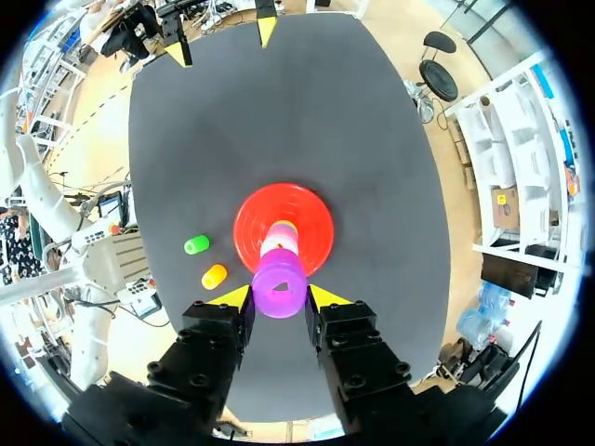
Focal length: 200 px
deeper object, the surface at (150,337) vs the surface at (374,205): surface at (150,337)
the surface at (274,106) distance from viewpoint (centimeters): 33.7
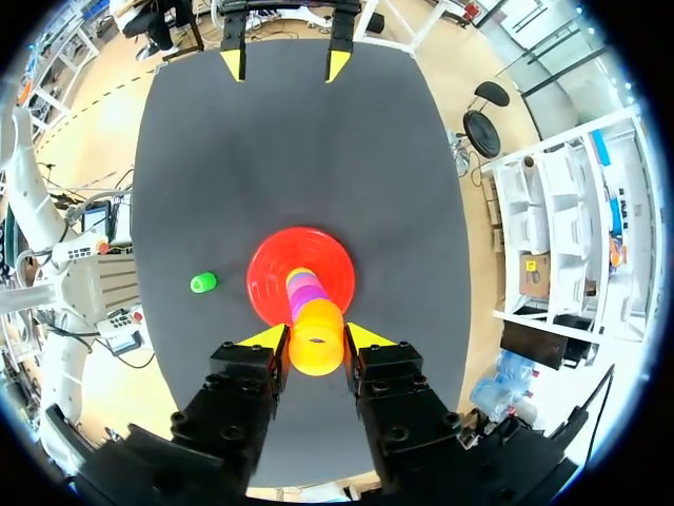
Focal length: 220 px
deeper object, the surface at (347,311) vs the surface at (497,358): surface at (497,358)
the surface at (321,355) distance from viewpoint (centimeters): 9.2
